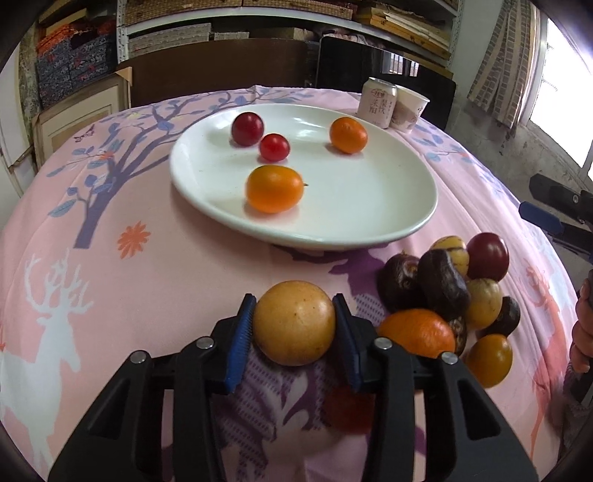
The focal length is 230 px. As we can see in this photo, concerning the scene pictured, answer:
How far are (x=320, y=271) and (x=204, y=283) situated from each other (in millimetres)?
74

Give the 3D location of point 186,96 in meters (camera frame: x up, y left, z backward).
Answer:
(0.316, 0.229, -0.374)

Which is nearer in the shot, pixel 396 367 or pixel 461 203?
pixel 396 367

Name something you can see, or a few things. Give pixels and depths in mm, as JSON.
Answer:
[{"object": "round yellow fruit", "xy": [294, 322], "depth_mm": 96}, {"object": "white plate", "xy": [352, 193], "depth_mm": 202}]

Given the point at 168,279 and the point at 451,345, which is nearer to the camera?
the point at 451,345

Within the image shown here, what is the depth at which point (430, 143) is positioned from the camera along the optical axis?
1.129 feet

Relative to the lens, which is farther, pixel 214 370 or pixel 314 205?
pixel 314 205

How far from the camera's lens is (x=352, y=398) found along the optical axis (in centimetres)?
8.2

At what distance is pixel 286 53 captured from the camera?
77.2 cm

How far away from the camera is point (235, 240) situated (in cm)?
15.6

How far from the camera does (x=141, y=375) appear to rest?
5.6cm

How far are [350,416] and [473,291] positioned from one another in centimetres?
11.2

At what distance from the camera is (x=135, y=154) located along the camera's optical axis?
0.725 ft

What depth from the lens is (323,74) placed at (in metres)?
0.83

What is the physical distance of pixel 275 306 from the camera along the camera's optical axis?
3.99 inches

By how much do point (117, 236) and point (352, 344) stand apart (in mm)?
183

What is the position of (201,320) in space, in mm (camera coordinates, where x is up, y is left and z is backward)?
(-43, 52, -118)

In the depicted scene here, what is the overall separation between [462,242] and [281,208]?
135 mm
